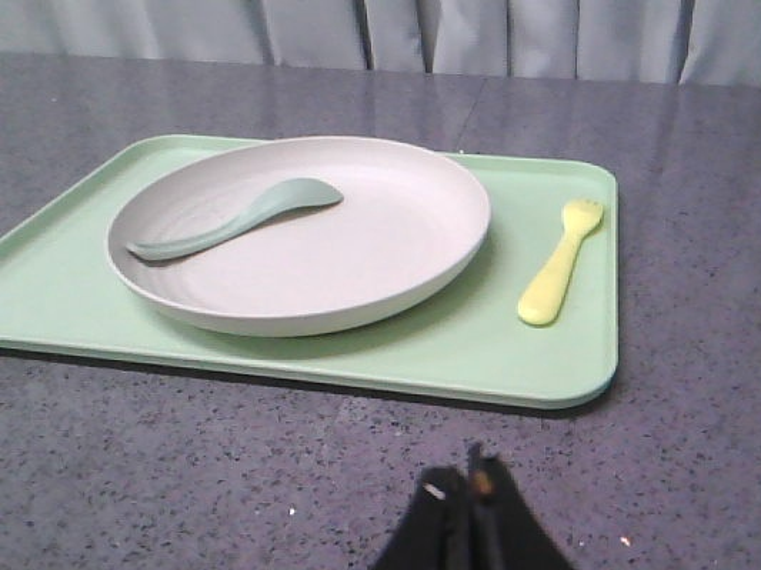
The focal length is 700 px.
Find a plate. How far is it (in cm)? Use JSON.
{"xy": [347, 265], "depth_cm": 42.6}
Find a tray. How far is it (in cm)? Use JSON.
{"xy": [461, 346], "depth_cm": 36.7}
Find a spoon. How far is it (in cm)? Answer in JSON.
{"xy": [293, 193], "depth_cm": 47.2}
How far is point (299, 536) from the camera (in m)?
0.276
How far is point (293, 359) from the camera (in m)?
0.357
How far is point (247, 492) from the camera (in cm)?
29.4
